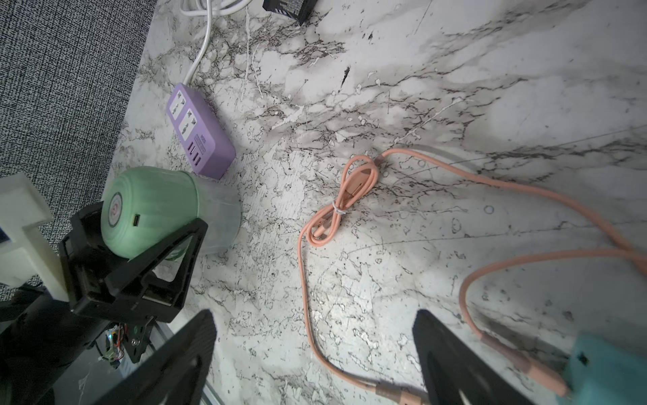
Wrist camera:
Q: Forward distance along the gripper's axis, fingertips to the lilac rectangular power strip? Write numbers in words.
A: twenty-three centimetres
Q: How should I move — left/right, up/down — so the gripper aims at the lilac rectangular power strip? Write numbers in words.
A: fourteen centimetres left / two centimetres up
